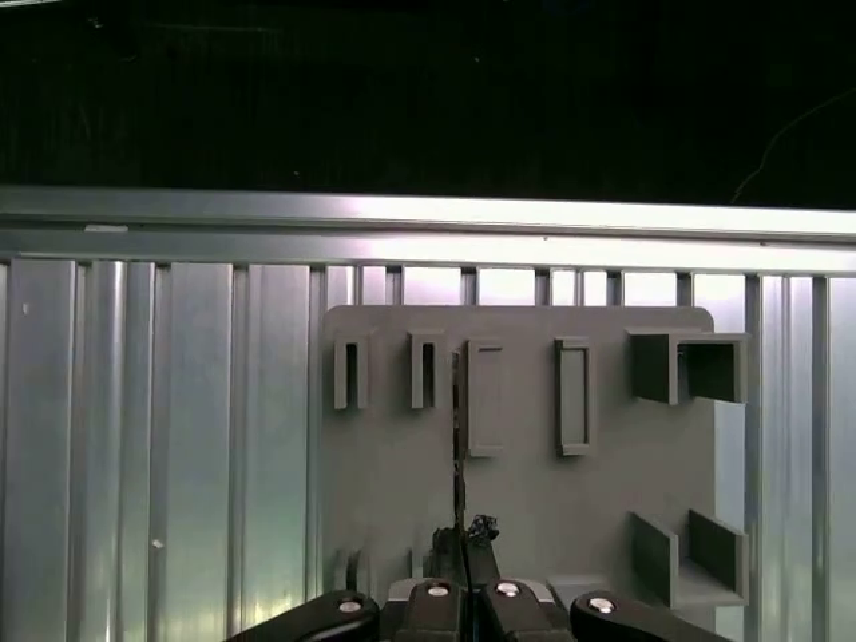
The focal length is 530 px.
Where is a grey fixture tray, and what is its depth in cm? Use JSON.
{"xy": [593, 474], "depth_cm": 27.7}
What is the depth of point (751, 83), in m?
1.144
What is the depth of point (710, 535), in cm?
26.1
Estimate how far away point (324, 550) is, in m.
0.269
